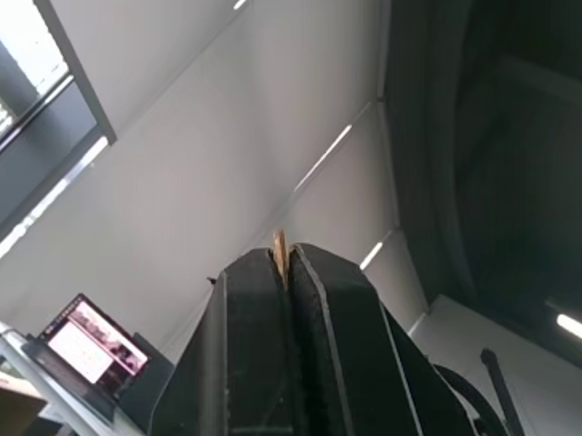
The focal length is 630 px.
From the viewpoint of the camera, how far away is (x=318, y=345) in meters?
0.070

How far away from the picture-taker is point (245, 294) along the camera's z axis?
7.7cm

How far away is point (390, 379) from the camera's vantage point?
0.066 metres

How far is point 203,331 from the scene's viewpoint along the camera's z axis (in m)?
0.074

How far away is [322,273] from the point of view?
0.267 ft

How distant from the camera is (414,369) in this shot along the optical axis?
69 millimetres

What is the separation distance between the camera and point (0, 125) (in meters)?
1.565
